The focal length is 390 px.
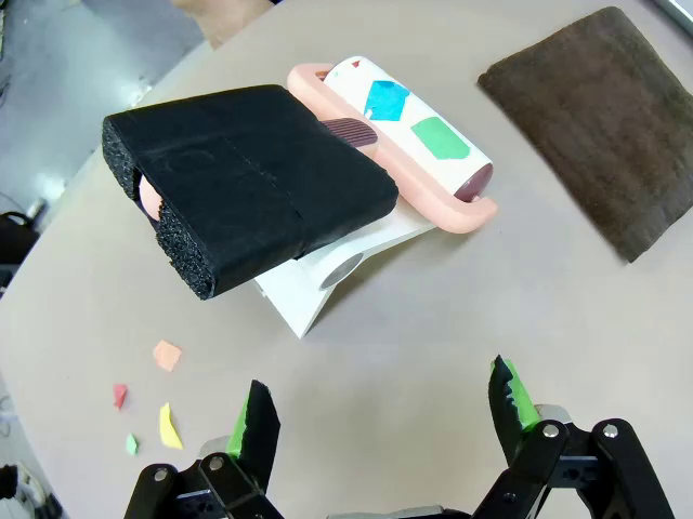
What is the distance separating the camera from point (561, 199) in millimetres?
229

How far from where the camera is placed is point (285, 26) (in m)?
0.280

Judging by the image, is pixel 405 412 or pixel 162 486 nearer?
pixel 162 486

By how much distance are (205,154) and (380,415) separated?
0.183 metres

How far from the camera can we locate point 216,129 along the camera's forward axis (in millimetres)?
131

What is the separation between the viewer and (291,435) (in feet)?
0.794

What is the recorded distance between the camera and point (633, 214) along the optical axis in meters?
0.209

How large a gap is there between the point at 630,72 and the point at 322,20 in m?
0.254

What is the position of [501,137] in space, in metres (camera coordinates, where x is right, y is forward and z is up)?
(0.100, 0.241, 0.096)

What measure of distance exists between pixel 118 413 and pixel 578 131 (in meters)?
0.406

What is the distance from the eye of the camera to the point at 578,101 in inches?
8.87

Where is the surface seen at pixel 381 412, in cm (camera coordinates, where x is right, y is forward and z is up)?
(1.7, 23.4, -8.3)

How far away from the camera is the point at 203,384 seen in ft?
0.840

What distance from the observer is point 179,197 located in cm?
10.8

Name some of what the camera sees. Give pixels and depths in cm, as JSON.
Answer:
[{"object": "black foam handle", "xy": [244, 184], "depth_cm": 12.1}]

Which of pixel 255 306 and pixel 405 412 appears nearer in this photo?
pixel 405 412

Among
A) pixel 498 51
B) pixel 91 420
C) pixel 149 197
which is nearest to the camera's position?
pixel 149 197

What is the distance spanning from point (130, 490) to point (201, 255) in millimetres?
282
